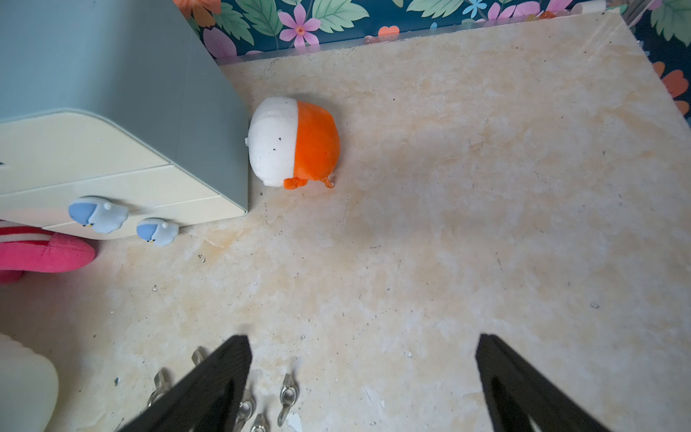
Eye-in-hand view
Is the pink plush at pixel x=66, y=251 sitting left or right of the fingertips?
Going by the photo, left.

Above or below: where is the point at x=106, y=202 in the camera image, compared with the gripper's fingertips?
The point at x=106, y=202 appears above the gripper's fingertips in the camera image.

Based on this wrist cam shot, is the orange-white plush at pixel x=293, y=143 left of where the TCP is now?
Yes.

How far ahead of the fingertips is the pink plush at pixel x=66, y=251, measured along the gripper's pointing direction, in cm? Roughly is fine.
It's 14 cm.

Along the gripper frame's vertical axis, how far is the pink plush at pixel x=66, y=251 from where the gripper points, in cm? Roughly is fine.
Go 5 cm down.

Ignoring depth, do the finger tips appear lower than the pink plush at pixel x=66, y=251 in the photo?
Yes.

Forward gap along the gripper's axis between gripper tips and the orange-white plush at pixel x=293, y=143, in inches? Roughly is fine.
Still 7 in.

